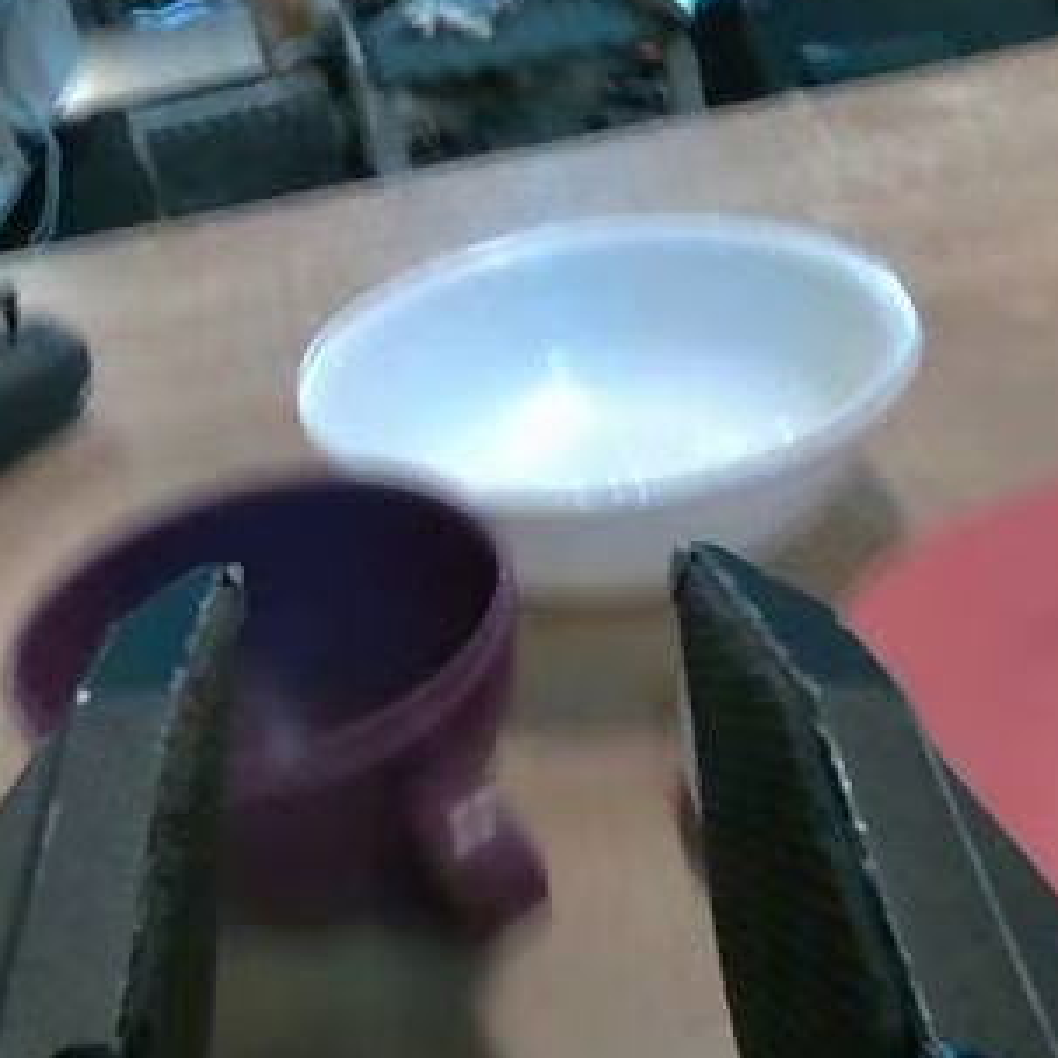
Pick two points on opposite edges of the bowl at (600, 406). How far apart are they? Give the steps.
True size ≈ 14.2 cm
Edges: (302, 406), (888, 406)
Size in the image = 888 - 302 = 586 px
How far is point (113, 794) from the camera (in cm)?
7.7
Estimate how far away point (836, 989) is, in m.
0.072
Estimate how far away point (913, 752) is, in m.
0.078
